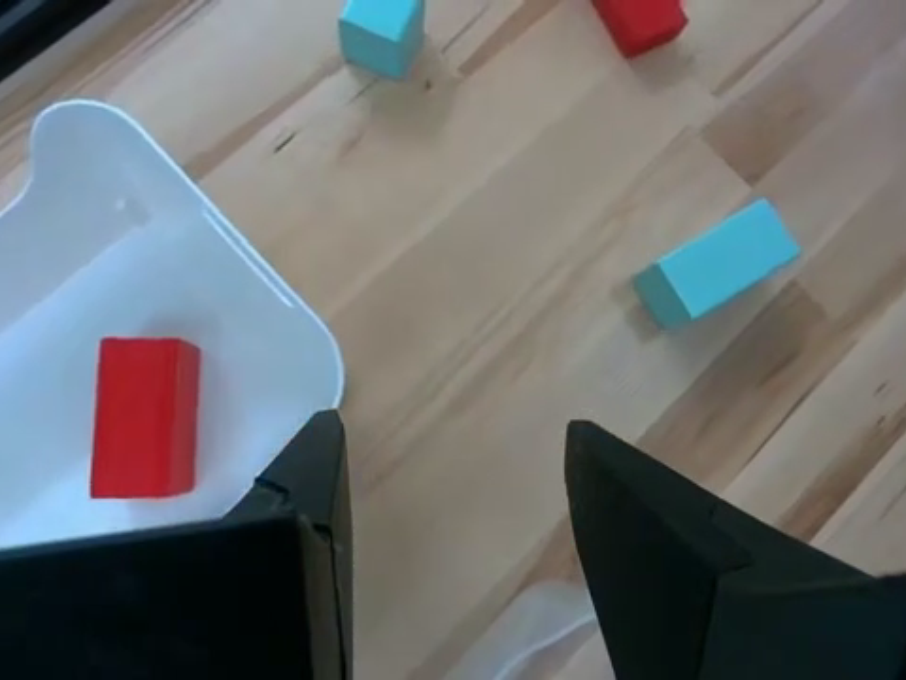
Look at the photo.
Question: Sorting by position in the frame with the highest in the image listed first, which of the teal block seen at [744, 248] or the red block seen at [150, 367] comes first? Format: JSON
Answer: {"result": "the teal block"}

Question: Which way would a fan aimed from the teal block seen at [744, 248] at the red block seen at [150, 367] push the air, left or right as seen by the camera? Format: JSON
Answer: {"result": "left"}

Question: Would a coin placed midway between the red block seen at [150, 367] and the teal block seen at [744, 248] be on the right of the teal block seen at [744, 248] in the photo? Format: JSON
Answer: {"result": "no"}

